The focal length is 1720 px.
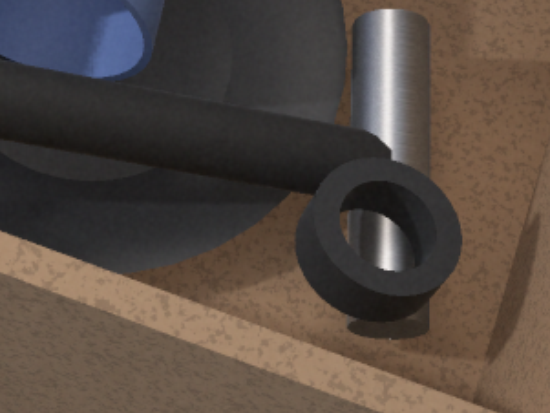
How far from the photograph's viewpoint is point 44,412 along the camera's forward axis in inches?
19.89

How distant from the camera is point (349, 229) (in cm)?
57.8

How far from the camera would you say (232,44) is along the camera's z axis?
2.027 feet

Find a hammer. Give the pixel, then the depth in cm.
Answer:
(39, 99), 53.1 cm

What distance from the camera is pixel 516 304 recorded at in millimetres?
569
